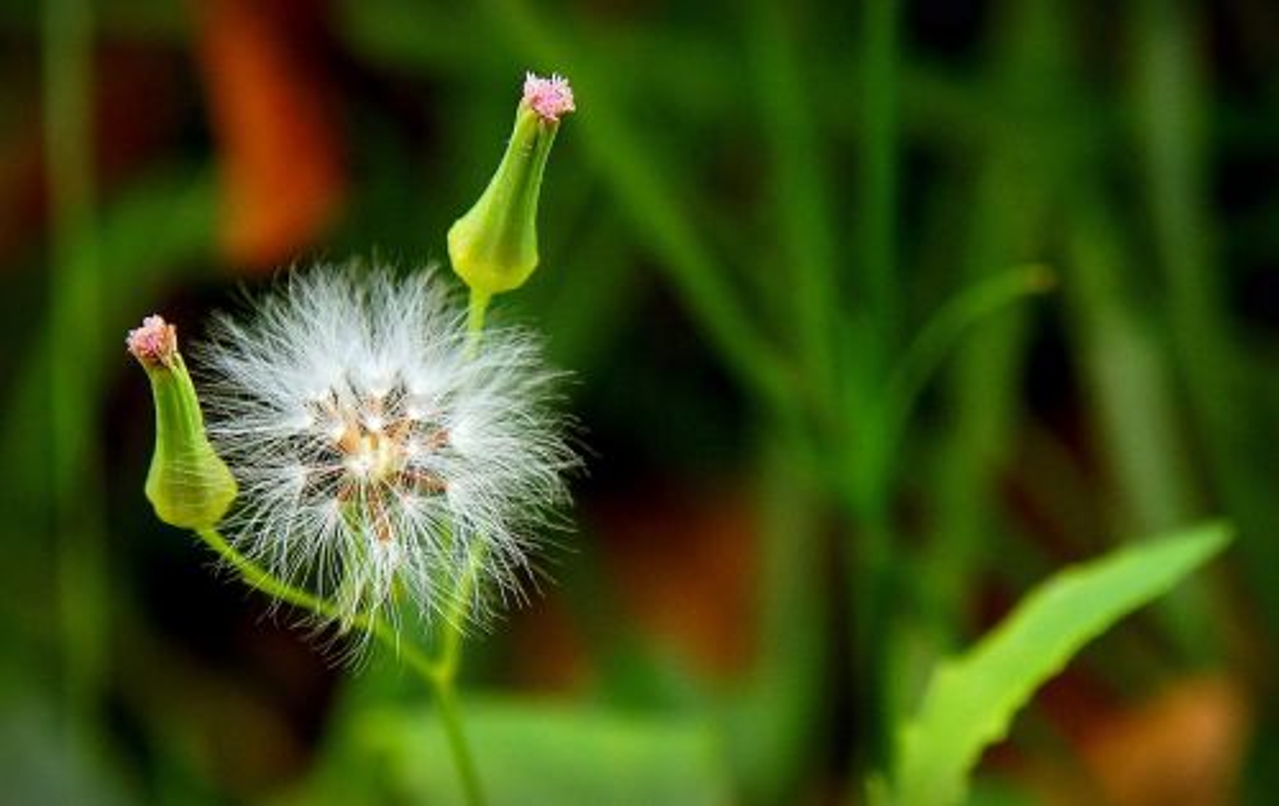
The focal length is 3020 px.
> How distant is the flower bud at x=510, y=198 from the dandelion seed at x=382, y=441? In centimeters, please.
about 1.4 centimeters
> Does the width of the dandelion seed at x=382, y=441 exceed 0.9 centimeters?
yep
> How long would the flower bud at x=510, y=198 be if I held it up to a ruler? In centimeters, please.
about 1.2 centimeters
